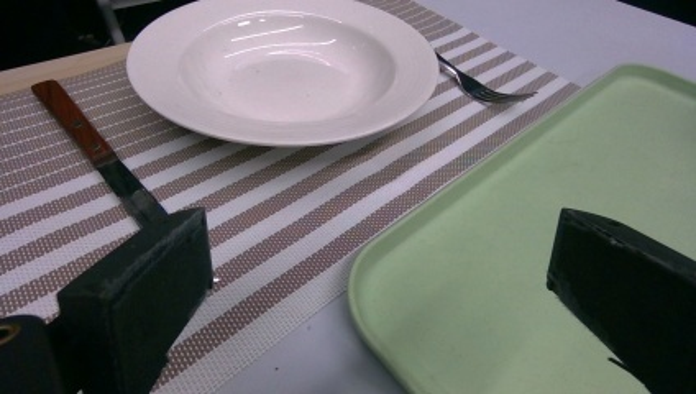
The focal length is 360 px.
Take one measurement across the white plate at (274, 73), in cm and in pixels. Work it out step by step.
Physical size ≈ 19.7 cm
Edges: (128, 73), (437, 73)
Size in the image = 437 - 128 = 309 px
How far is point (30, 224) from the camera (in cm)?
18.1
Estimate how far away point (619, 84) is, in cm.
32.8
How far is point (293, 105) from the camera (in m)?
0.253
